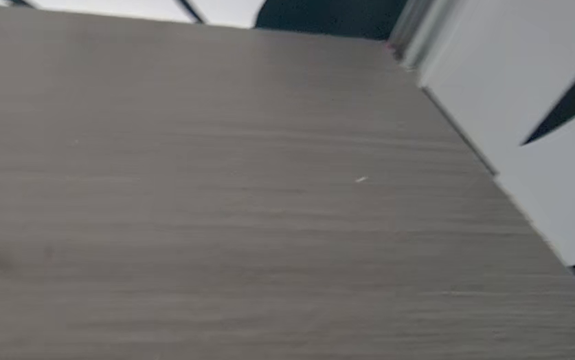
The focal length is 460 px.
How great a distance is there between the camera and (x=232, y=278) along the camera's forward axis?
22.2cm

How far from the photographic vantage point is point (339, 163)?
0.327m

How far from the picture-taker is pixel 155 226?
0.751ft

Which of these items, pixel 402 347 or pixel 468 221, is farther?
pixel 468 221

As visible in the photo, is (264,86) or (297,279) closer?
(297,279)

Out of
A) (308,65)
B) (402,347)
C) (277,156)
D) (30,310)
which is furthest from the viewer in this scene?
(308,65)

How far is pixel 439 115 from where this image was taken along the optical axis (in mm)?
413

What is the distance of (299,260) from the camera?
24.8 cm

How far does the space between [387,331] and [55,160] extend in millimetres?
189

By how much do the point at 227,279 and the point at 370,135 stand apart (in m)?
0.178

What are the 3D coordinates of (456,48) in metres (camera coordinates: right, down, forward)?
(0.137, -0.103, 0.510)

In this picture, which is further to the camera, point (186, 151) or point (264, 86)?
point (264, 86)

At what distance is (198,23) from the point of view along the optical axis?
1.390 feet

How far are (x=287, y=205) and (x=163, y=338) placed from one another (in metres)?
0.116

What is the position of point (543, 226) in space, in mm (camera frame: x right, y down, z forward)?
(173, 37, 412)

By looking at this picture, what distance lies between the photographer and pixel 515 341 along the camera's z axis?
0.258m

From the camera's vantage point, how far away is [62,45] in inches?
13.15

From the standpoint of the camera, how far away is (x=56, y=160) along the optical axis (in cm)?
24.0

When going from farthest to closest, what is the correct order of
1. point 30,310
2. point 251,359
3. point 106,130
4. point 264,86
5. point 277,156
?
point 264,86, point 277,156, point 106,130, point 251,359, point 30,310

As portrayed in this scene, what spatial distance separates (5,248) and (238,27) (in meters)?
0.304

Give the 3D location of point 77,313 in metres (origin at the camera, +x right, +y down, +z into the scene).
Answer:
(-0.086, 0.051, 0.175)

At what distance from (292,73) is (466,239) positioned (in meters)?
0.173

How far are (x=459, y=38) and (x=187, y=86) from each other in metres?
0.272
